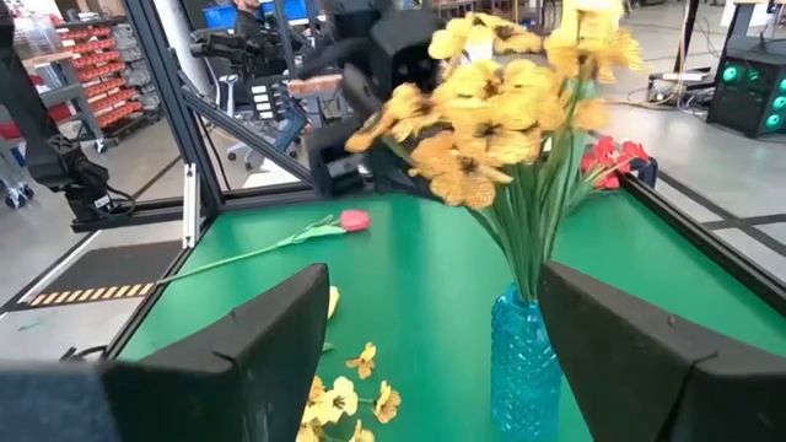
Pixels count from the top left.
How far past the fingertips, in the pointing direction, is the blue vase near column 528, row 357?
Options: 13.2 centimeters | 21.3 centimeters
13.2 centimeters
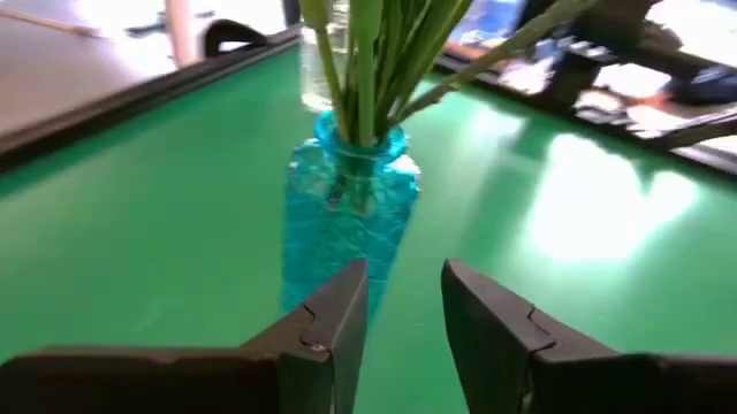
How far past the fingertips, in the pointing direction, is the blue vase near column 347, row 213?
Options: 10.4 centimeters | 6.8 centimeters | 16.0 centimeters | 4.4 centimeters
4.4 centimeters
